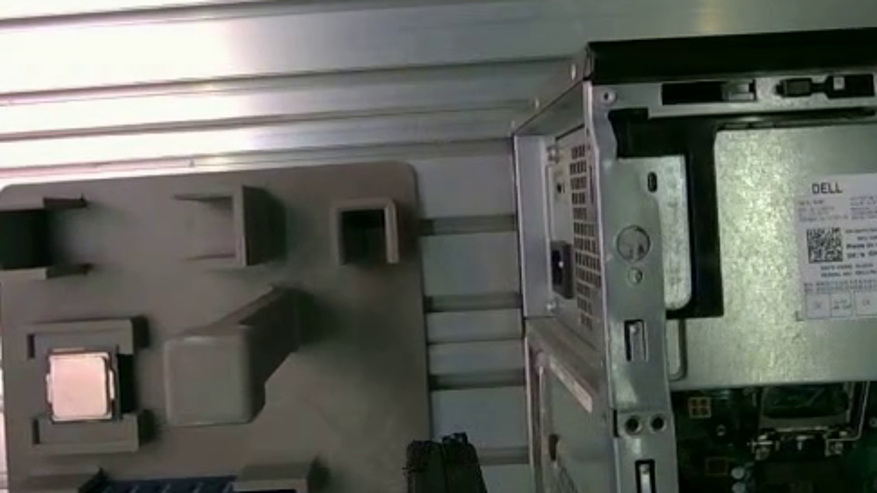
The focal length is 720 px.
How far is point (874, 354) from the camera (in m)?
0.208
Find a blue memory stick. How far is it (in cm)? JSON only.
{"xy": [186, 488], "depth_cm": 35.0}
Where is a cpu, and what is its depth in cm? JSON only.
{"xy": [80, 385], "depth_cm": 35.2}
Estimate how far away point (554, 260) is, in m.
0.337
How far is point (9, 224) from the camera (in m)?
0.346
